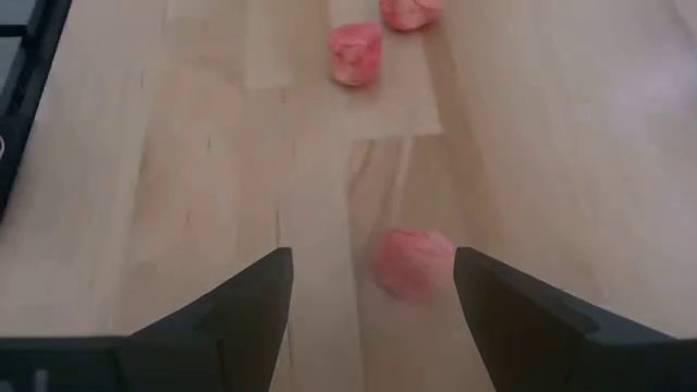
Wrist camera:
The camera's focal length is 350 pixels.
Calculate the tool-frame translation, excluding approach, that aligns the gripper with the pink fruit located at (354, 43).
7 mm left, then 65 mm up
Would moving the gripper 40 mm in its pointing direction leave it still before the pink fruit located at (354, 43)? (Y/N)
Y
